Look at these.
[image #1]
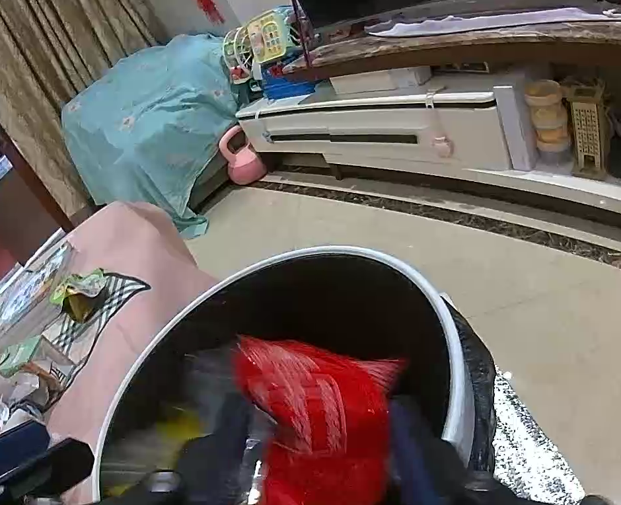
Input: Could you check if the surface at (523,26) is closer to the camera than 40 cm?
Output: No.
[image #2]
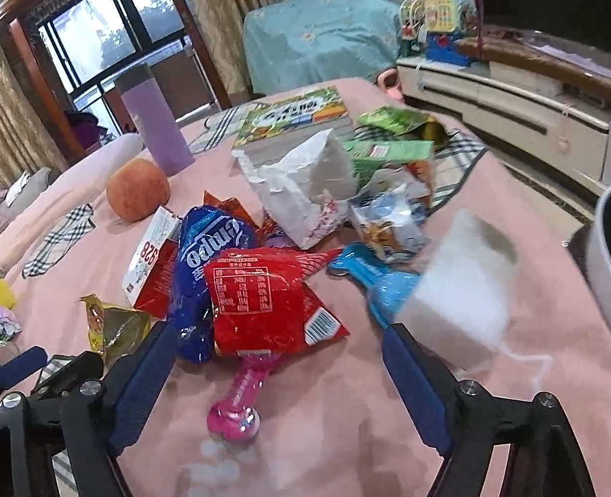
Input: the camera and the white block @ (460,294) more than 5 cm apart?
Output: Yes.
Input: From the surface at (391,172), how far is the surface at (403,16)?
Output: 158.1 cm.
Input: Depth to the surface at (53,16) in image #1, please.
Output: 179.9 cm.
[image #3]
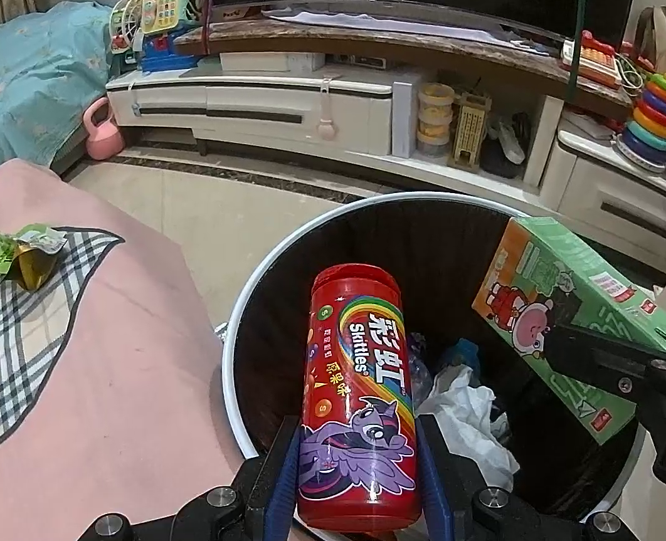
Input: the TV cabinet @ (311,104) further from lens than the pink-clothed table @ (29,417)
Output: Yes.
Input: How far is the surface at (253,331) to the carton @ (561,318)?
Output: 13.4 cm.
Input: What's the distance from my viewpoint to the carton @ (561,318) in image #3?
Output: 12.0 cm.
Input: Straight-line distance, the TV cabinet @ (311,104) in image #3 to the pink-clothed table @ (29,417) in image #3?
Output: 97.1 cm.
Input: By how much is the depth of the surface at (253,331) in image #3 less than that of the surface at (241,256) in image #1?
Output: 118.5 cm.
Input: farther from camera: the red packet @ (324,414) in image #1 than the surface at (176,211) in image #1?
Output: No.
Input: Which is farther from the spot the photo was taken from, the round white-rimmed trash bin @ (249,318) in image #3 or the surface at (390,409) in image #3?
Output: The round white-rimmed trash bin @ (249,318) in image #3.
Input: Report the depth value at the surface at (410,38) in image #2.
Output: 125.3 cm.
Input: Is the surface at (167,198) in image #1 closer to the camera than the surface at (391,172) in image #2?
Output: No.
